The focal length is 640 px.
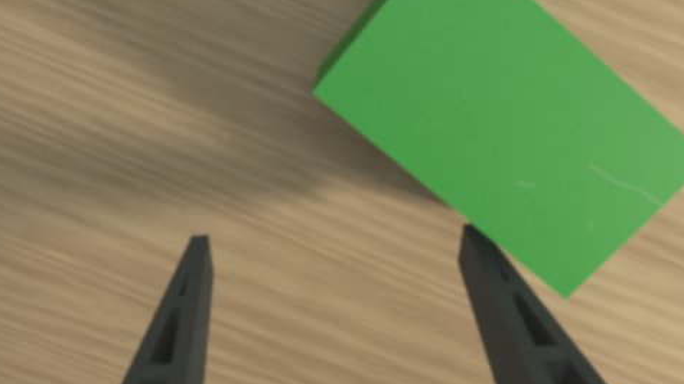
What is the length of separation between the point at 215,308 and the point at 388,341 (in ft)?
0.17

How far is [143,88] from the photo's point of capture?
16.9 cm

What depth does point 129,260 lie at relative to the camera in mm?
184

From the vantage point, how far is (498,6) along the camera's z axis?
0.12m

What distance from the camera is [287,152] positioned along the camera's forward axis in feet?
0.57

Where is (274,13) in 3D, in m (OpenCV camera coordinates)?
(-0.017, -0.046, 0.164)

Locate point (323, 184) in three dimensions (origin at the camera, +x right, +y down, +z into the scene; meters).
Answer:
(-0.005, -0.002, 0.178)

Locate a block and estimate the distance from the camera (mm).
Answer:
[505, 113], 124 mm

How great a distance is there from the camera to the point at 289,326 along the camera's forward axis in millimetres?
190

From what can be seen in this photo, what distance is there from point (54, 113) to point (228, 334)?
0.08 metres

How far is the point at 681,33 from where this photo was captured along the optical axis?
16.7cm

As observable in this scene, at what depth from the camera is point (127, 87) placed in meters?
0.17

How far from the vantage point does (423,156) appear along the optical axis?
12.7cm
